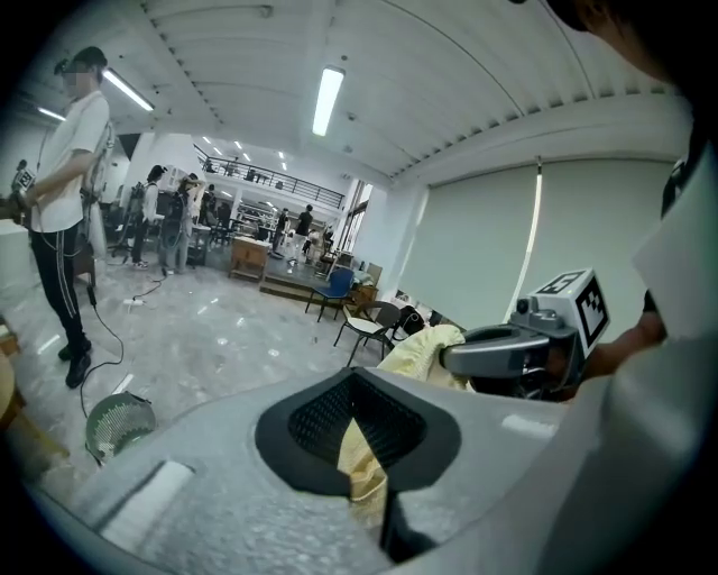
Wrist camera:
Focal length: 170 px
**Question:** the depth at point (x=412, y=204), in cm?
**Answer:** 257.6

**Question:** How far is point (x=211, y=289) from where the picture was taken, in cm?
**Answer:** 205.9

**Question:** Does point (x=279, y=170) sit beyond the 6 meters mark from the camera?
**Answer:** No.

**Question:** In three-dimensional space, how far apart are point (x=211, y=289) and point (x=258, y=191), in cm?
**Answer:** 323.6

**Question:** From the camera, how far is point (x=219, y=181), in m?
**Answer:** 3.528

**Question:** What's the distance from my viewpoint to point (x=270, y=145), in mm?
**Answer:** 2492

